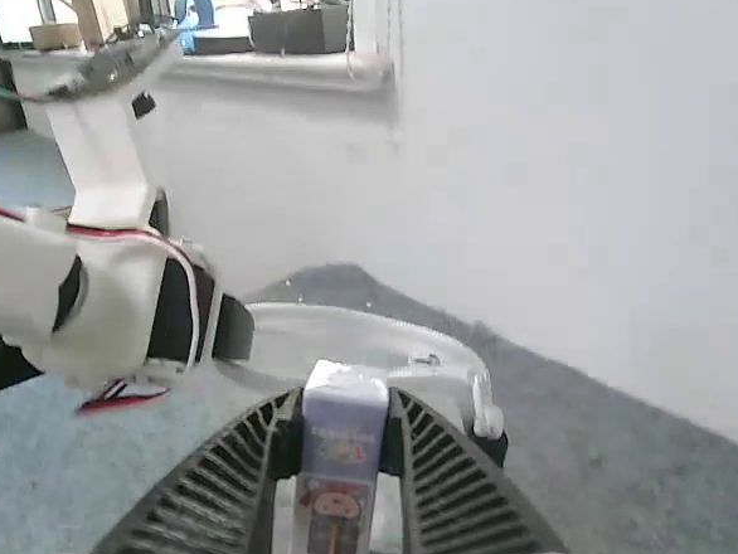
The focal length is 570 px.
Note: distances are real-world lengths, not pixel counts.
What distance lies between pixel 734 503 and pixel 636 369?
145mm

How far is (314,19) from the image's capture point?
773mm

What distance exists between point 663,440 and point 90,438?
0.477 m

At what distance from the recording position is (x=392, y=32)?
652mm

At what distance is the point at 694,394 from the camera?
0.500 meters

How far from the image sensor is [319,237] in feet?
2.862

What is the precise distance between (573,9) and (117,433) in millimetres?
527

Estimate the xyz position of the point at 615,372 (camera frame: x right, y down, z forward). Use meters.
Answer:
(0.241, 0.093, 0.553)

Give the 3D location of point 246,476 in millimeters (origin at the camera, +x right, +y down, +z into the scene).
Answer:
(-21, 34, 97)

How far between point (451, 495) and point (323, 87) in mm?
741

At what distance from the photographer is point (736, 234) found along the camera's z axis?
0.438 metres

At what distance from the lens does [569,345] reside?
1.904 feet

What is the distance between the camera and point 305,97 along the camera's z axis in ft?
2.631

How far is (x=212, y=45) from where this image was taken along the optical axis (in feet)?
3.164

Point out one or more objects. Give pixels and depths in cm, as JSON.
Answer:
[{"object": "boxy eraser", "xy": [340, 456], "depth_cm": 12.2}]

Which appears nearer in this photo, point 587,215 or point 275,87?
point 587,215

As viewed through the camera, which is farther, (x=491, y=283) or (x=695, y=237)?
(x=491, y=283)
